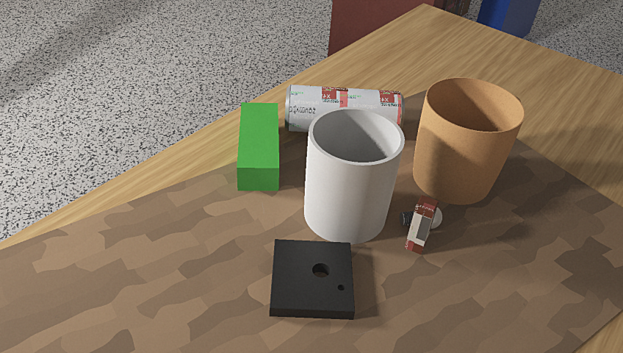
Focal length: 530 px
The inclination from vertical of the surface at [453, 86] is 0 deg.
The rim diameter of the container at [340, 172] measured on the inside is 3.0 inches.
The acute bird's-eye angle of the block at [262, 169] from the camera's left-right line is 87 deg.
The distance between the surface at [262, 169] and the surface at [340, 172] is 4.4 inches.
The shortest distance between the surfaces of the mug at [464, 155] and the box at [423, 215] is 2.3 inches.
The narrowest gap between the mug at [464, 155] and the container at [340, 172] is 1.8 inches.
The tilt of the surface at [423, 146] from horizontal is 87 deg.
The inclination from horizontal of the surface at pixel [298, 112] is 65 deg.
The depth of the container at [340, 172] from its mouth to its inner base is 3.8 inches.
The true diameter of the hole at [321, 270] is 0.6 inches.
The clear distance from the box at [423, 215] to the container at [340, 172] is 1.0 inches.
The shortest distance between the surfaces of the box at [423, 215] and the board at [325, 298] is 2.1 inches.
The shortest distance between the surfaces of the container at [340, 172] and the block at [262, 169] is 1.2 inches.
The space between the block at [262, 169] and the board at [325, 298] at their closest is 3.0 inches.
